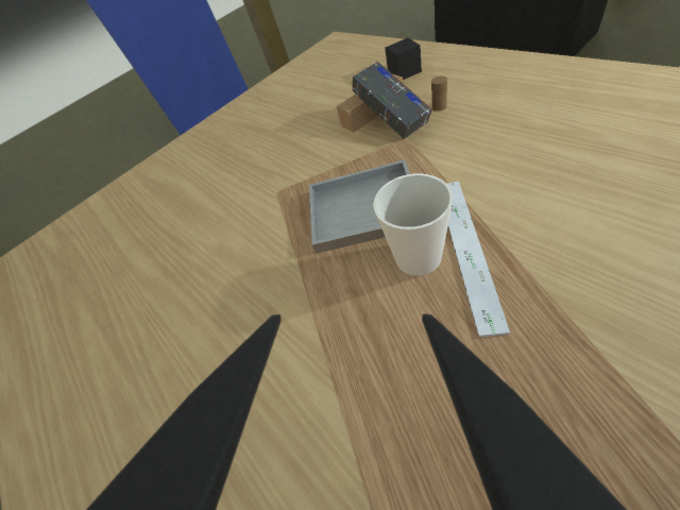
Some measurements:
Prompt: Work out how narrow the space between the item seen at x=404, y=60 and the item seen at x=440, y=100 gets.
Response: 130 mm

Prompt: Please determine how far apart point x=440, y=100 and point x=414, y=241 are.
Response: 374 mm

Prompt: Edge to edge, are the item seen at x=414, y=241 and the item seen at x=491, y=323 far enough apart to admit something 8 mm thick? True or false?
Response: true

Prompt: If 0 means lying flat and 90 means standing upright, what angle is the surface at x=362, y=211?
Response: 0 deg

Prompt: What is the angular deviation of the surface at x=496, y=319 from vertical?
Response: 90 deg

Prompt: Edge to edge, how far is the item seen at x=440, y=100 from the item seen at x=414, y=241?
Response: 295 mm

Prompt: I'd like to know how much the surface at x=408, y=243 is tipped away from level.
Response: 83 deg

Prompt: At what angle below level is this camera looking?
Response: 50 deg

